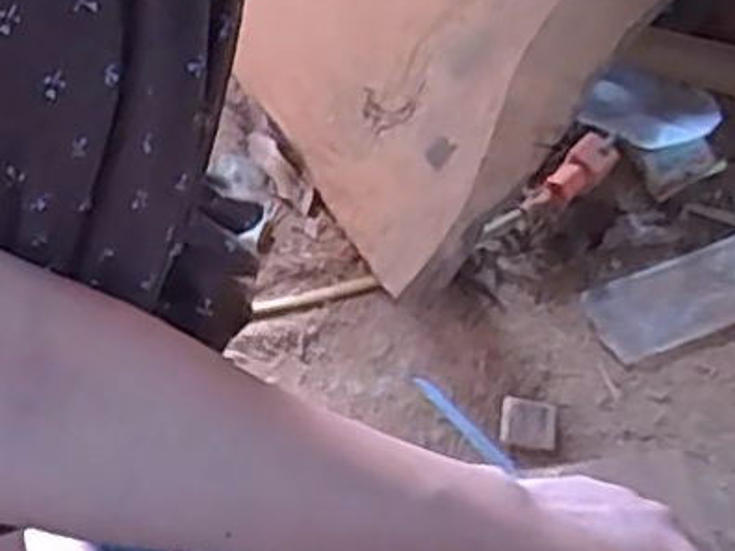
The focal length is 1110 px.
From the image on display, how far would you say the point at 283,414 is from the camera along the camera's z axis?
389 mm

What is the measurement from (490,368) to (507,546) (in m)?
0.261

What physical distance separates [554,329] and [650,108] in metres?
0.187

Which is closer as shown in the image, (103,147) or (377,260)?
(103,147)

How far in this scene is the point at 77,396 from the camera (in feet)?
1.065

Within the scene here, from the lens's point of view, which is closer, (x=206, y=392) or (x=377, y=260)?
(x=206, y=392)

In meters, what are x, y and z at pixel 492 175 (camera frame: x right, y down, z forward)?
(0.070, -0.057, 0.635)

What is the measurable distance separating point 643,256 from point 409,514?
0.394m

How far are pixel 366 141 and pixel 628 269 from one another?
7.74 inches

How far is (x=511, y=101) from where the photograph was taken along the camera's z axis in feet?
2.011

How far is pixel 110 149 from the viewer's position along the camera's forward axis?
328mm

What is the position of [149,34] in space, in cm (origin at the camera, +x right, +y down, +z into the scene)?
(-6.4, -7.0, 31.9)

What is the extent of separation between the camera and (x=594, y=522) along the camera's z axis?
493mm

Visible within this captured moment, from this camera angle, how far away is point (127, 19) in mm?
311

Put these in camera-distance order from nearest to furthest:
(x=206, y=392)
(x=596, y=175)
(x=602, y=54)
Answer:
(x=206, y=392)
(x=602, y=54)
(x=596, y=175)

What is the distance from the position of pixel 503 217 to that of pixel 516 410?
0.135 meters

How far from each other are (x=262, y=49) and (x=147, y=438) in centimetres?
47.4

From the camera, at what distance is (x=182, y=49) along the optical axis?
331 mm

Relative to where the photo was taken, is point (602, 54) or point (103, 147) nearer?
point (103, 147)

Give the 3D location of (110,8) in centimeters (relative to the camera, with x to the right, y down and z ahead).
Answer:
(-7.2, -7.5, 30.6)

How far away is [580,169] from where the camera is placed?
762mm

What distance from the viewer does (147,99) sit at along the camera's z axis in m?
0.326

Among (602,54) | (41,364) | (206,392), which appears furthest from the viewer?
(602,54)
